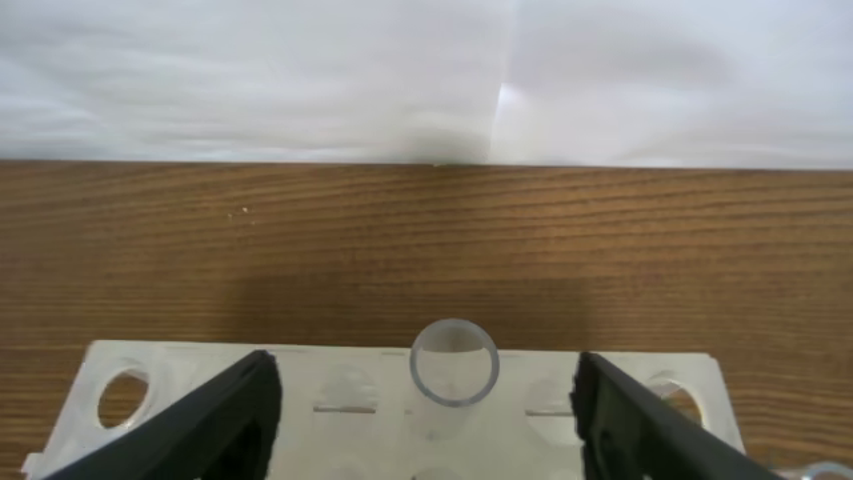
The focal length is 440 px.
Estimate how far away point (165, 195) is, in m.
0.27
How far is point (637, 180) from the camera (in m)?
0.27
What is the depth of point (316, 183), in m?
0.28
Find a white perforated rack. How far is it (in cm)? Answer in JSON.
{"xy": [351, 439], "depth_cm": 11.5}
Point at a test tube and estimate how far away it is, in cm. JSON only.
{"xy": [455, 364], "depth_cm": 12.3}
